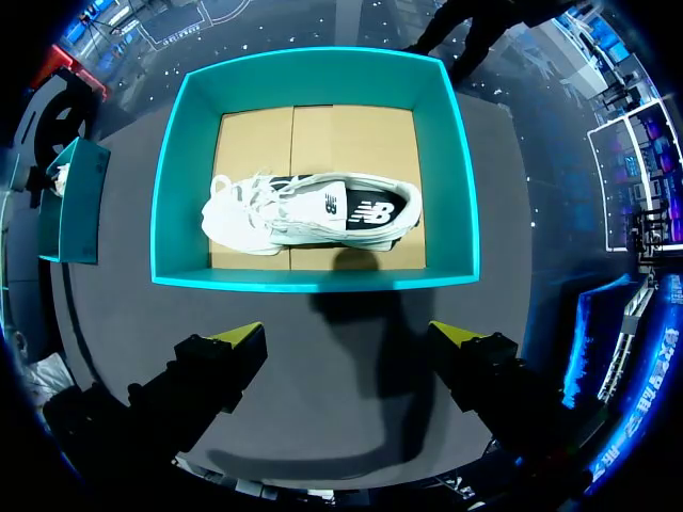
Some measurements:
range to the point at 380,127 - 0.346 m.
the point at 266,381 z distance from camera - 0.330 m.
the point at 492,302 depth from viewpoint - 0.358 m.
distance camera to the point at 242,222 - 0.258 m.
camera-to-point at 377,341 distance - 0.343 m.
